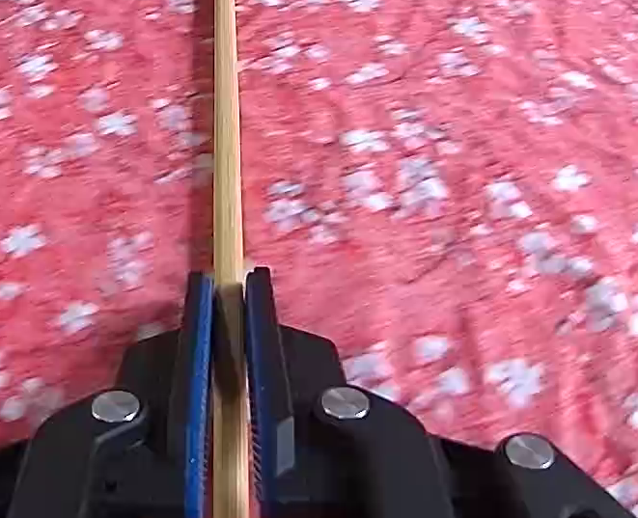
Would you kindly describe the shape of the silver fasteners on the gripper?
They are round, like small flat discs.
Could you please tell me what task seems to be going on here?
The gripper seems to be grasping a thin wooden stick over a patterned cloth.
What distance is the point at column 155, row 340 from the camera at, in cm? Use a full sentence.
The point at column 155, row 340 has a depth from the camera of 10cm.
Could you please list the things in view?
In view are a black gripper with blue-lined fingers, a thin wooden stick, and a reddish-pink cloth with white flowers.
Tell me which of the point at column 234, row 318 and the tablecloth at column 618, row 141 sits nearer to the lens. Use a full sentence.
Measured from the camera, the closer of the point at column 234, row 318 and the tablecloth at column 618, row 141 is the point at column 234, row 318.
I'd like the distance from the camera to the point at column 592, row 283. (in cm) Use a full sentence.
Looking through the camera, the point at column 592, row 283 is about 14cm away.
